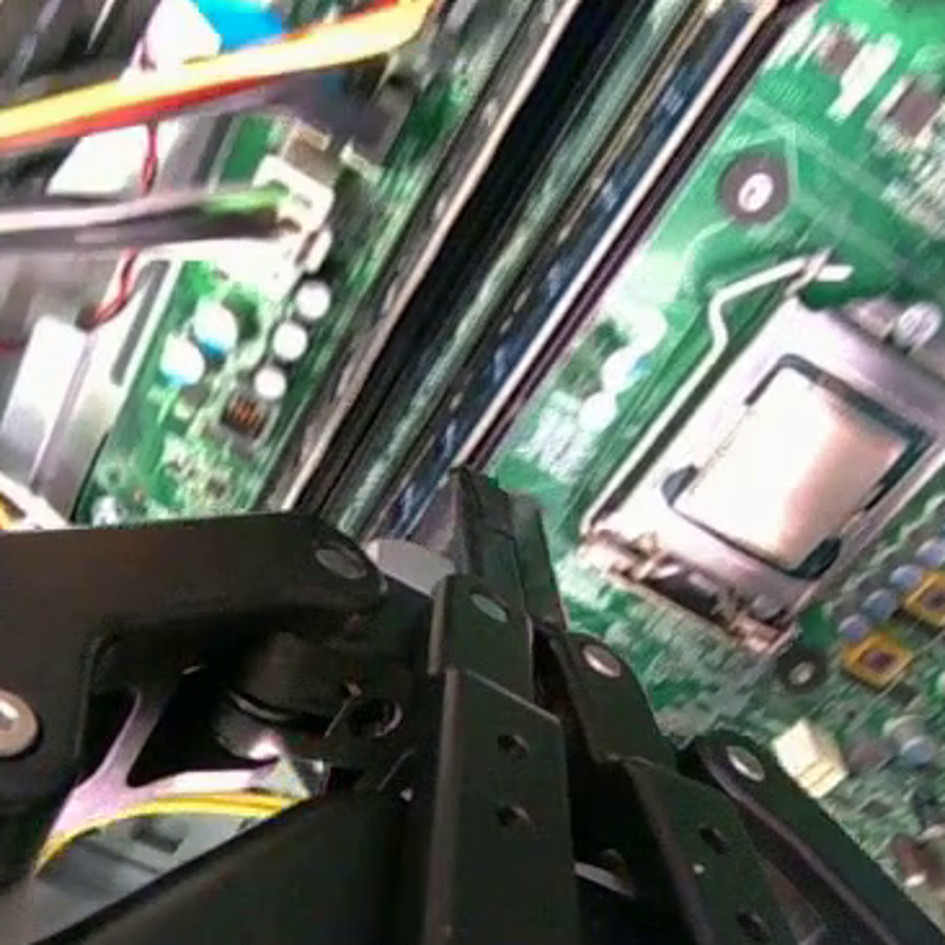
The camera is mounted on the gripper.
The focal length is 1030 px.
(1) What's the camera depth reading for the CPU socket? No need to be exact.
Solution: 8 in.
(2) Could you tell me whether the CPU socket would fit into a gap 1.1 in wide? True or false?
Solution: False.
